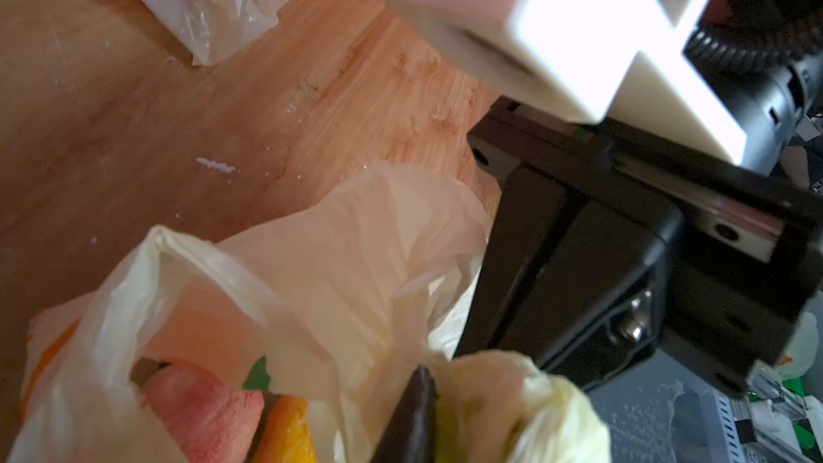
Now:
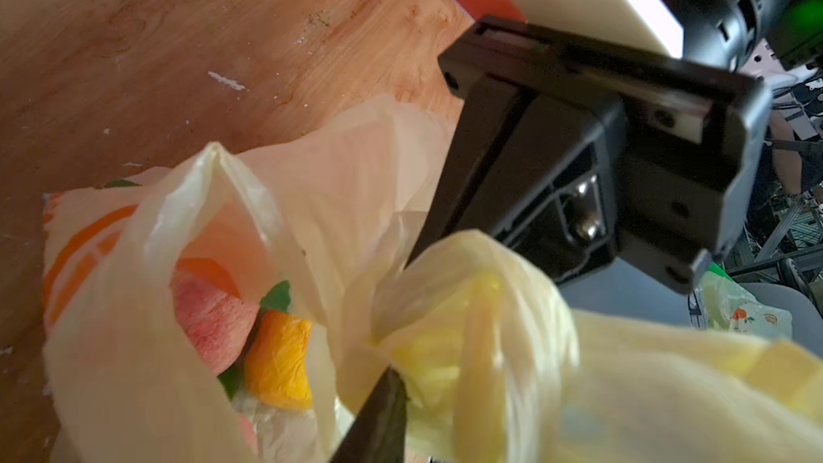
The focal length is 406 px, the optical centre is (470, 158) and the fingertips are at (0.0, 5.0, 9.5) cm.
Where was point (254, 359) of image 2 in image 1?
out of view
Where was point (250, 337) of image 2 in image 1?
[254, 441]
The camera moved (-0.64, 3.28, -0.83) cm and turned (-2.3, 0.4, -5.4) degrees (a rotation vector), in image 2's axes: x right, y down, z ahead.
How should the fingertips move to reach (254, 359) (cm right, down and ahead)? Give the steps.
Same point in image 1: out of view, so can't triangulate
Depth by eye ≈ 26.5 cm
Right of the camera ≈ -14.2 cm
Down from the camera ≈ 12.3 cm
Offset = (right, down, depth) − fingertips = (-14.2, 12.3, 26.5) − (0.0, 5.0, 9.5) = (-14.2, 7.3, 17.0) cm
Between the fingers? no
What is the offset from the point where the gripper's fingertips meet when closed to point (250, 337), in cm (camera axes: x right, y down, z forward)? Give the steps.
Same point in image 1: (254, 441)
Lens distortion: small, but non-square pixels can throw off triangulation
Depth by eye ≈ 27.1 cm
Right of the camera ≈ -14.8 cm
Down from the camera ≈ 11.3 cm
Offset = (right, down, depth) − fingertips = (-14.8, 11.3, 27.1) − (0.0, 5.0, 9.5) = (-14.8, 6.3, 17.6) cm
Between the fingers? no
